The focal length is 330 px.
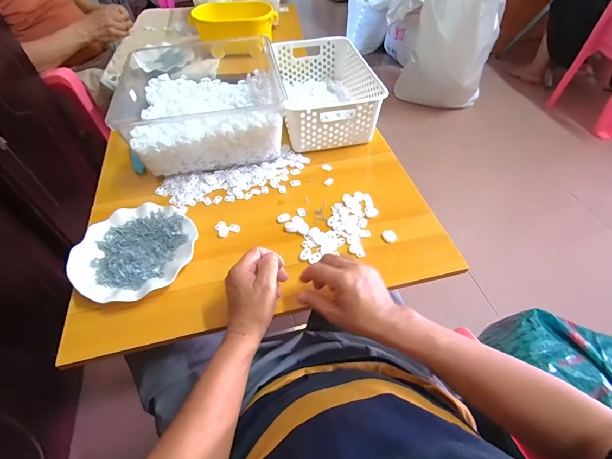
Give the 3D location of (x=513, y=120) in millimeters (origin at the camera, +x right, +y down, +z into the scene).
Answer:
(1038, -544, 1630)

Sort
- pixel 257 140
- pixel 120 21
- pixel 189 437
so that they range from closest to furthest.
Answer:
pixel 189 437 → pixel 257 140 → pixel 120 21

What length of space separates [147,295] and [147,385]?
13.6cm

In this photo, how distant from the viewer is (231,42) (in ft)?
3.123

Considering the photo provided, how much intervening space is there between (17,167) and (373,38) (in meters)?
1.987

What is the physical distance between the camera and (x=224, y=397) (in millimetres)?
354

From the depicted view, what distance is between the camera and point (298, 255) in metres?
0.529

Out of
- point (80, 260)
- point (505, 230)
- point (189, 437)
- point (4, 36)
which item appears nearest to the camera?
point (189, 437)

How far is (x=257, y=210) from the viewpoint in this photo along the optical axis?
23.37 inches

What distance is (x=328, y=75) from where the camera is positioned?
33.32 inches

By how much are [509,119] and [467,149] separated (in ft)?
0.823

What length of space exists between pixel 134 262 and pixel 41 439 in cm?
50.9

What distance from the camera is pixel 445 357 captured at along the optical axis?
36.5 cm

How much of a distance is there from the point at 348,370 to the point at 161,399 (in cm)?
25.9

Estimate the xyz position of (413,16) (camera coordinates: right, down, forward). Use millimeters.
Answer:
(543, -1079, 1650)

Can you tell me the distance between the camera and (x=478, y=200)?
1526mm

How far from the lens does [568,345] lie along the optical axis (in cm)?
65.1

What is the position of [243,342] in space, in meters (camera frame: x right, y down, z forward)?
(-0.074, 0.133, 0.382)

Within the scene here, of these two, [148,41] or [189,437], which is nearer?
[189,437]

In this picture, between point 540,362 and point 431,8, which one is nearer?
point 540,362

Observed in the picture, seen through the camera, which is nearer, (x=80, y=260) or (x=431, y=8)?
(x=80, y=260)

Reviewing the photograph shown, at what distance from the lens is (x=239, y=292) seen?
0.401 metres

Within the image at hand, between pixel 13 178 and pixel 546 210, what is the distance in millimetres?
1692
